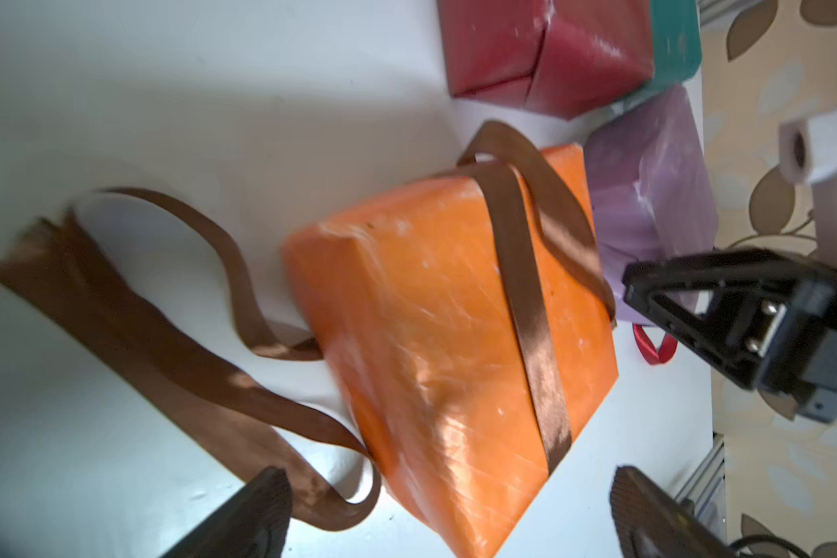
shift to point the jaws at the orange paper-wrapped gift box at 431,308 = Left: 7 millimeters, then up: 37 millimeters.
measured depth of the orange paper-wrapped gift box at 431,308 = 107 millimeters.
